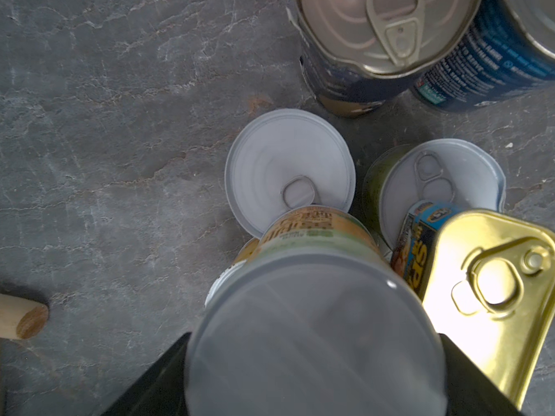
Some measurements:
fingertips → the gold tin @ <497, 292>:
0.080 metres
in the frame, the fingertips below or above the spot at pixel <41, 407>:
above
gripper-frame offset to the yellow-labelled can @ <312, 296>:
0.001 metres right, then 0.035 metres up, then 0.011 metres back
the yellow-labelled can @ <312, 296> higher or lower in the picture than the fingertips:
higher
